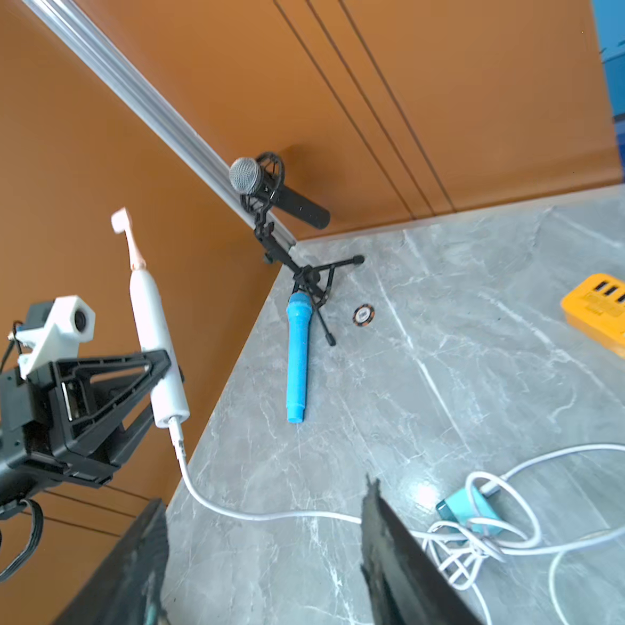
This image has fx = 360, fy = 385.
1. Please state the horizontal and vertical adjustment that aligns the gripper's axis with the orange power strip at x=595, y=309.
right by 32.5 centimeters, down by 6.9 centimeters
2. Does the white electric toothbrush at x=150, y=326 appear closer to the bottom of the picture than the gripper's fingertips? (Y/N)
N
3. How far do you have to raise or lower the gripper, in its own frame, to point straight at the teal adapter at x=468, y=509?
down by 22.8 centimeters
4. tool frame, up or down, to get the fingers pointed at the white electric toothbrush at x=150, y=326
down
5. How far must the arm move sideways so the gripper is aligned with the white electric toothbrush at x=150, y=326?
left by 9.6 centimeters
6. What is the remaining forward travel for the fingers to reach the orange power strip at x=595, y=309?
approximately 25.9 centimeters
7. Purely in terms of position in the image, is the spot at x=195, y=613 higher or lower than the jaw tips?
lower
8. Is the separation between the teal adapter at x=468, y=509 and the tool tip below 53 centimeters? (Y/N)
Y
